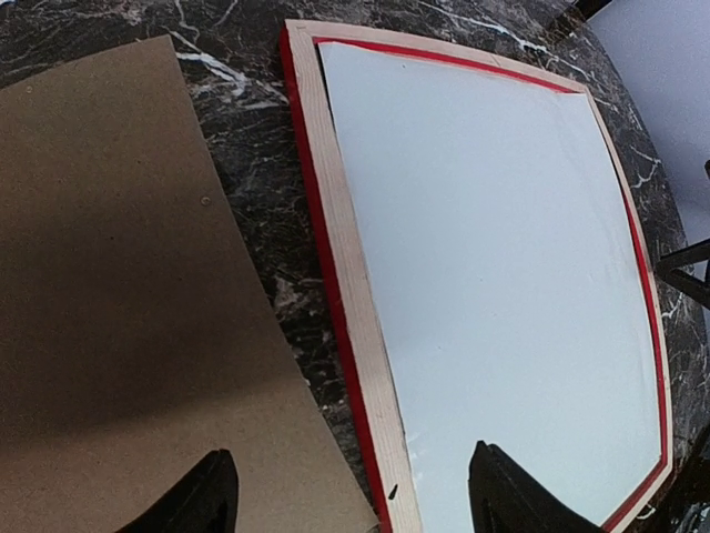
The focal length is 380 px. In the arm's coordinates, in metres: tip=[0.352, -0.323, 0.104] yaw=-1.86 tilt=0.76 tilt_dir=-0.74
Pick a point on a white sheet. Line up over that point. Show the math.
White sheet: at (494, 224)
Going straight down, the gripper lands at: (285, 425)
Offset right in the picture ≈ 0.140 m
Offset up in the picture ≈ 0.117 m
Picture right, in the arm's axes = (cos(yaw), sin(yaw)) = (cos(-1.86), sin(-1.86)) = (-0.285, -0.958)
Picture up, in the arm's axes = (-sin(yaw), cos(yaw)) = (0.958, -0.285)
Move = offset right × picture right + offset up × picture up = 0.140 × (-0.285, -0.958) + 0.117 × (0.958, -0.285) = (0.072, -0.167) m
Goal = tip + move = (0.352, -0.323) + (0.072, -0.167) = (0.424, -0.490) m
Length of the move = √(0.072² + (-0.167)²) = 0.182 m
Already lined up (within 0.02 m)? 0.182 ≥ 0.02, so no
